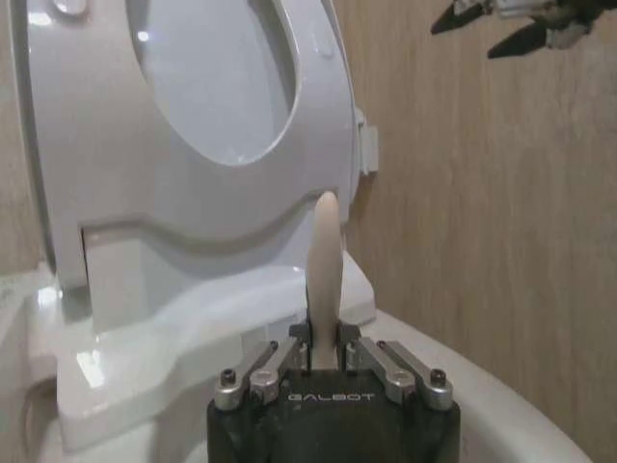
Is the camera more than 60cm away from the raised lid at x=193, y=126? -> no
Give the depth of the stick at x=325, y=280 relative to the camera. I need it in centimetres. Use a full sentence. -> In camera coordinates, the stick at x=325, y=280 has a depth of 17.9cm.
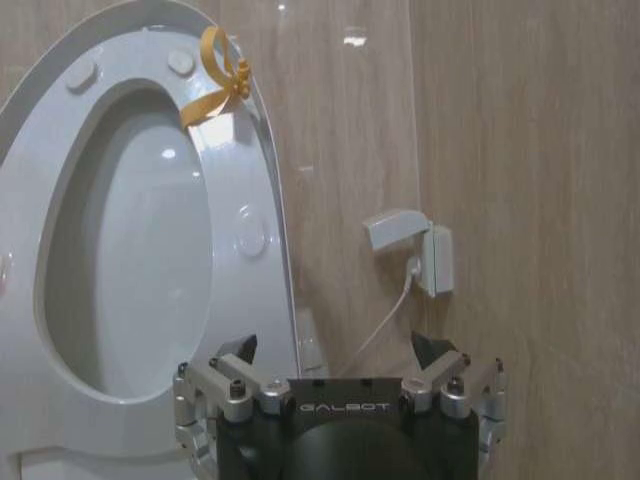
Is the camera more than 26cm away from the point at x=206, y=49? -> yes
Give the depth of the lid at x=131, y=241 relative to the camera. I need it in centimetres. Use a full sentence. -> In camera coordinates, the lid at x=131, y=241 has a depth of 43.0cm.
